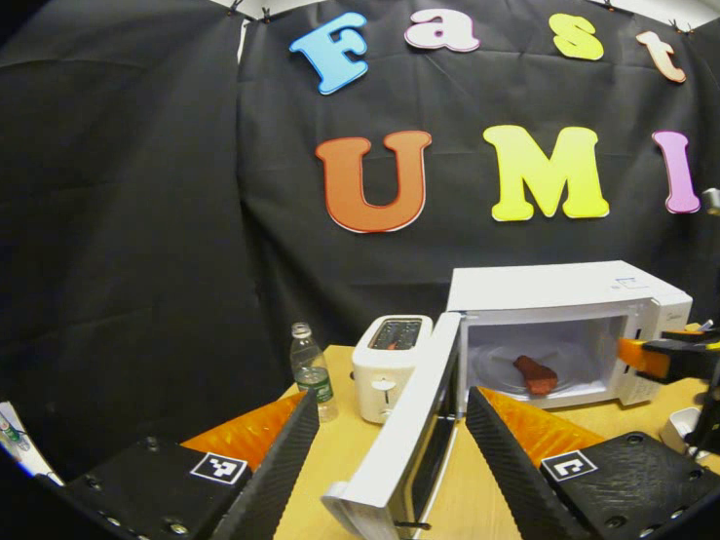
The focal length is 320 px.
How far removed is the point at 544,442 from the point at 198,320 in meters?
0.821

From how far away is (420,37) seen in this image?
2.189ft

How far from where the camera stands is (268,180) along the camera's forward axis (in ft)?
2.586

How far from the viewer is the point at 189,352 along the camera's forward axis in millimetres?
717

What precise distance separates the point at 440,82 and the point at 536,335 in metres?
0.783

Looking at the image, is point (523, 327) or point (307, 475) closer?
point (307, 475)

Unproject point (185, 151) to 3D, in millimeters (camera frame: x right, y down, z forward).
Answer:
(-462, -334, 660)

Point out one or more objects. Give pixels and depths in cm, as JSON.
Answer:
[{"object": "swung-out microwave door", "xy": [401, 447], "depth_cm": 17.0}]

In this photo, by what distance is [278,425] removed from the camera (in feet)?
0.367

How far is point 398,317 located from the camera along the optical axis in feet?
1.964

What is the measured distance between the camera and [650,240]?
1.918ft

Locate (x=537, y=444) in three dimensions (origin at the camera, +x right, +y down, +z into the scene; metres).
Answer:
(0.058, 0.071, 0.079)

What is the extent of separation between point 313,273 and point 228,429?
0.738 meters

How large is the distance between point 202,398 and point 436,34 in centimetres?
137.6

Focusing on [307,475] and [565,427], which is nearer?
[565,427]

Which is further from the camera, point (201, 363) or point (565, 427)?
point (201, 363)

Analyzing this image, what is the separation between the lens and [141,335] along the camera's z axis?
2.055 feet

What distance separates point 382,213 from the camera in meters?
0.780
